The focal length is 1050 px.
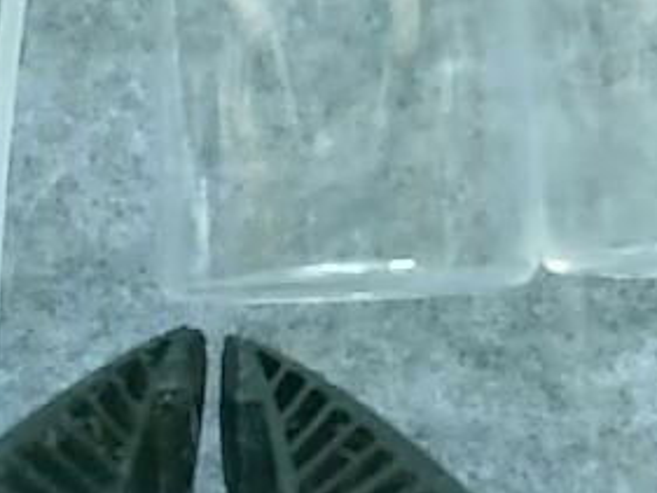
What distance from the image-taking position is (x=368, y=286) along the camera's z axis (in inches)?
5.48

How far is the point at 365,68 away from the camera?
0.141 m

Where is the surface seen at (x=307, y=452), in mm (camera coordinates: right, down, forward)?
(-2, 21, 108)

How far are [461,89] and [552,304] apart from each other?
1.21 inches

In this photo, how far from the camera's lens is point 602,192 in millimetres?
140

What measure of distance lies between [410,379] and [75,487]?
0.170ft

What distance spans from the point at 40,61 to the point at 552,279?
0.244 feet

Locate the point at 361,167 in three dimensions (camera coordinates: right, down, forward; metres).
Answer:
(0.004, -0.011, 0.140)

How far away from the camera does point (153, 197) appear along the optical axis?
0.457 feet

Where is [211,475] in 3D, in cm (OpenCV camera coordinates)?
(-1.5, 2.9, 13.6)

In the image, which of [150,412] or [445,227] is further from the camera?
[445,227]

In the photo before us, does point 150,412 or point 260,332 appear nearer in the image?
point 150,412

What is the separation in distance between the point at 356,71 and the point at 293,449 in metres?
0.056

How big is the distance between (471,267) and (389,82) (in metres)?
0.027

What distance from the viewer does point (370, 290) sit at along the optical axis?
13.9 cm

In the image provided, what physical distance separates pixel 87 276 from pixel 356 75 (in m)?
0.045

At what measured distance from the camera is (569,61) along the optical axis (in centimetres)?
14.1

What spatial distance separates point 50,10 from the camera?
14.1 centimetres

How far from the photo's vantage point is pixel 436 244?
0.458 ft

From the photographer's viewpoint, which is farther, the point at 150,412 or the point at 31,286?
the point at 31,286

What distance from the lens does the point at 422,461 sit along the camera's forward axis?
0.342 feet
